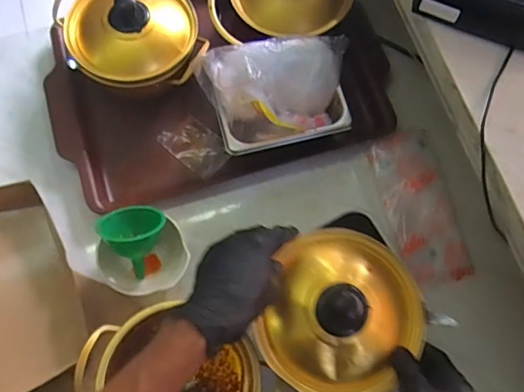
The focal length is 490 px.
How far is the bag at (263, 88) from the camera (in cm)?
64.4
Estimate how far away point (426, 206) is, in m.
0.663
